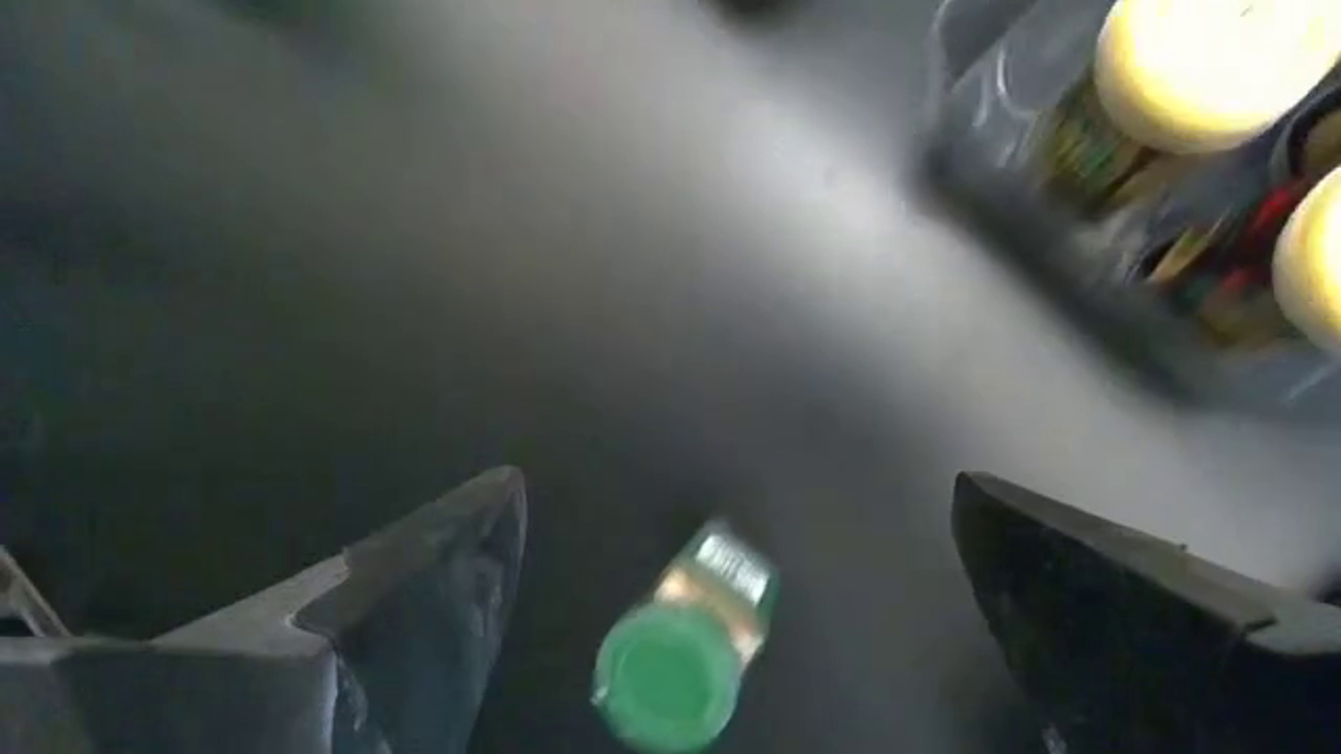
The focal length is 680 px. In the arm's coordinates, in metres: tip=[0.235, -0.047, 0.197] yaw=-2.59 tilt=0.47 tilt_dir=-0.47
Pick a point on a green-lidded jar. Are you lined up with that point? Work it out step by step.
Green-lidded jar: pixel (682, 648)
Where the gripper would land: (819, 438)
Offset right in the picture ≈ -0.034 m
Offset up in the picture ≈ -0.059 m
Picture right, in the arm's axes = (cos(yaw), sin(yaw)) = (cos(-2.59), sin(-2.59)) = (-0.852, -0.524)
Picture up, in the arm's axes = (-sin(yaw), cos(yaw)) = (0.524, -0.852)
Move = offset right × picture right + offset up × picture up = -0.034 × (-0.852, -0.524) + (-0.059) × (0.524, -0.852) = (-0.002, 0.068) m
New position = tip + move = (0.235, -0.047) + (-0.002, 0.068) = (0.233, 0.021) m
Distance to move = √((-0.002)² + 0.068²) = 0.068 m
Lined up (within 0.02 m)? 0.068 ≥ 0.02, so no
